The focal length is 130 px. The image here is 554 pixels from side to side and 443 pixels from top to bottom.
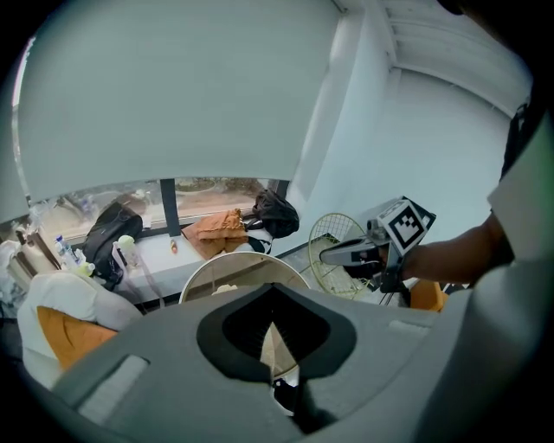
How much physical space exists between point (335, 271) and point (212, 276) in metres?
1.339

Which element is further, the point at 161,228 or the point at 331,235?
the point at 331,235

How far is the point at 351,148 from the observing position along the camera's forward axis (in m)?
1.044

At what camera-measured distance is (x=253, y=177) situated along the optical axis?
0.838 meters

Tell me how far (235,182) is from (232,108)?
0.597 m

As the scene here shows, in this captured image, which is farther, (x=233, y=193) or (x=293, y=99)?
(x=233, y=193)

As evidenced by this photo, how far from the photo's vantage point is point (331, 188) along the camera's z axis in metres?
1.185

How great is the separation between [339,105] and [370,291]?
184.1 centimetres

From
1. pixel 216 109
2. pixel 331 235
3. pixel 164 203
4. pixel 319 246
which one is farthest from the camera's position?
pixel 331 235

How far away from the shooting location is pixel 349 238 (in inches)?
70.56

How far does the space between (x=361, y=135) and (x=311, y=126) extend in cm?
61.4

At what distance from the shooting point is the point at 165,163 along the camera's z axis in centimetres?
47.5

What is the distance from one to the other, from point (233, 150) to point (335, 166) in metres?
0.840

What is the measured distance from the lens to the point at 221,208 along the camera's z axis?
104.2cm

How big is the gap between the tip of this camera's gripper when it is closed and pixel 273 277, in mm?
728

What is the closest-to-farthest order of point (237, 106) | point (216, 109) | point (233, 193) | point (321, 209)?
point (216, 109) < point (237, 106) < point (233, 193) < point (321, 209)

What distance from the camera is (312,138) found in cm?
90.5

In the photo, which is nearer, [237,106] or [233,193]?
[237,106]

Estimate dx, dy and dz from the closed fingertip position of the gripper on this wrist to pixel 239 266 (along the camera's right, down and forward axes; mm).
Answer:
(-219, 233, 640)

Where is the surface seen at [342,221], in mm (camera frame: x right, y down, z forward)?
(990, 20, 1779)

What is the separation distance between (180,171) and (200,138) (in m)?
0.187

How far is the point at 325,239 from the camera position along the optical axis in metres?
1.924

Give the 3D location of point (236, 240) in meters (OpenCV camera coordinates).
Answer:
(-0.238, 0.135, 0.805)

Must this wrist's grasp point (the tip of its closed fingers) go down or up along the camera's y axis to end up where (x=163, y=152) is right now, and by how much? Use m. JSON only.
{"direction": "up", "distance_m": 0.354}

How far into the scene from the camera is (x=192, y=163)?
0.559 meters

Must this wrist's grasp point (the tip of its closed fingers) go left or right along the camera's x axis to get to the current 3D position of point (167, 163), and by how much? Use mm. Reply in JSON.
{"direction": "left", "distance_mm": 504}

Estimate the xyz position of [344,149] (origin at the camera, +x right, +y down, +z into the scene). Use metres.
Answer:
(0.613, -0.614, 0.975)
